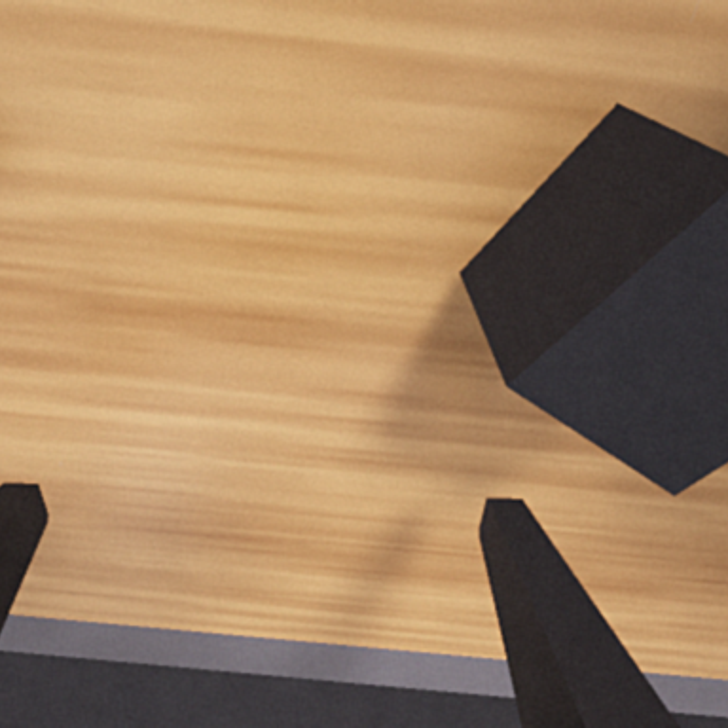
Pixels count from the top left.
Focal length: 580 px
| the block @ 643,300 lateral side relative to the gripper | Right |
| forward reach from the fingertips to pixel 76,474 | 1 inch |
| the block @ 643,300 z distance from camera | 3 inches |
